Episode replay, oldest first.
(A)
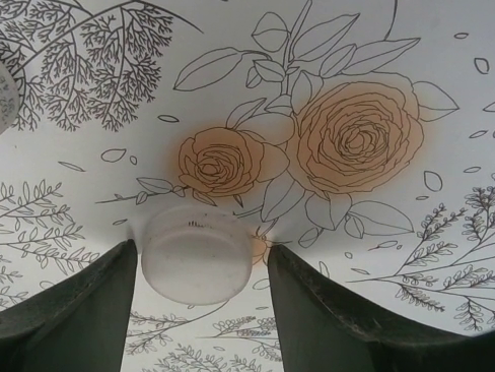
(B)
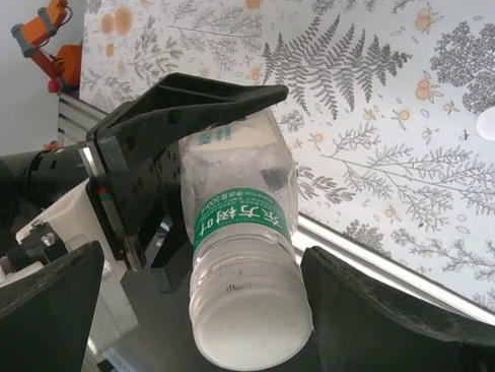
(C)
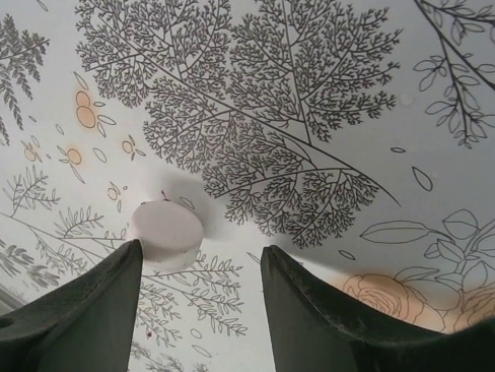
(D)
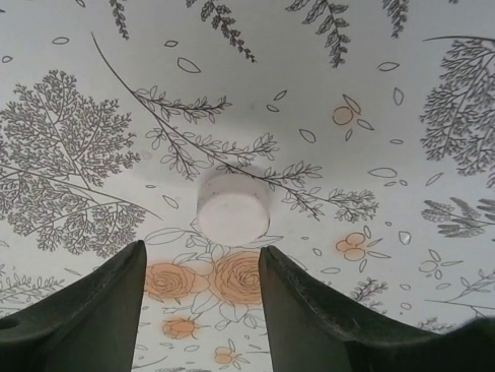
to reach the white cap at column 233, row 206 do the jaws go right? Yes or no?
yes
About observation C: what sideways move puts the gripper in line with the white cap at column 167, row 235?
13 mm left, approximately.
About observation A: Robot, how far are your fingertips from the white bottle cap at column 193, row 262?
11 mm away.
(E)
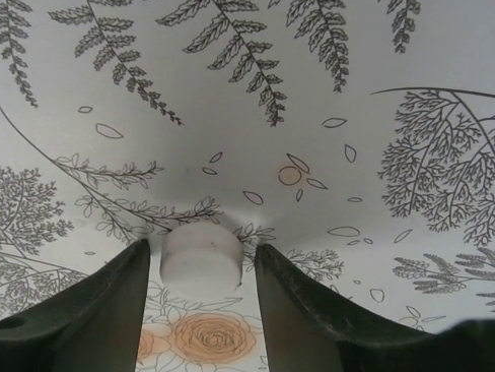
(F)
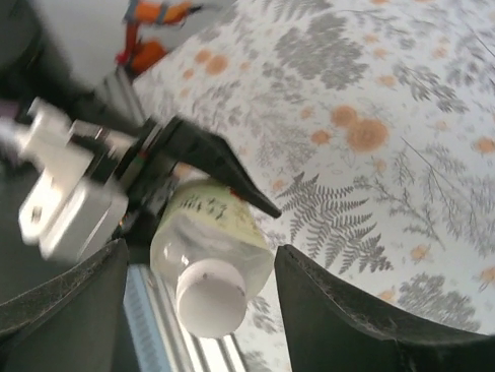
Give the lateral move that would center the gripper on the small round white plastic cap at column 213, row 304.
5 mm right or so.
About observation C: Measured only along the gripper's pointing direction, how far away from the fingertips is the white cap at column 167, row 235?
About 11 mm, forward only.
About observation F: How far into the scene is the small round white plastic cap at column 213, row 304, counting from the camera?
Close to 162 mm.
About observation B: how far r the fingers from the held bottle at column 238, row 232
I estimate 17 mm.
